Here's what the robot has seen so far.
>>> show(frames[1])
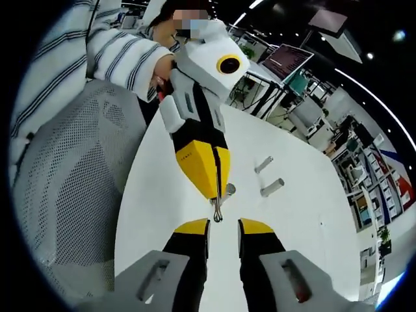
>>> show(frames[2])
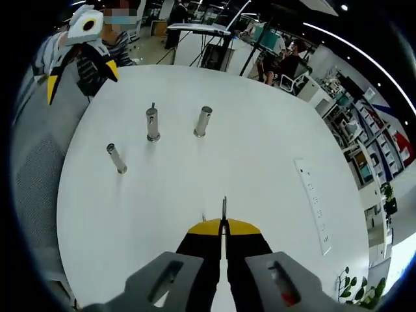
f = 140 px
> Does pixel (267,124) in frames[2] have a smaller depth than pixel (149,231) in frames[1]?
No.
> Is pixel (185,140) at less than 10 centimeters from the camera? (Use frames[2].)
No.
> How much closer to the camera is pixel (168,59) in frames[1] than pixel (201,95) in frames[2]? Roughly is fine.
23 centimeters.
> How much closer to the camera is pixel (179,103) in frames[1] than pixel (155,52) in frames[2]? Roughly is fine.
213 centimeters.
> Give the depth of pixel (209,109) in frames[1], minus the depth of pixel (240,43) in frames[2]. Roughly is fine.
-130 centimeters.
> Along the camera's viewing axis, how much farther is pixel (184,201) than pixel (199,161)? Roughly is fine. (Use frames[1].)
Around 14 centimeters.
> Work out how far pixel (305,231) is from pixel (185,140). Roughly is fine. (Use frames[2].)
Around 34 centimeters.
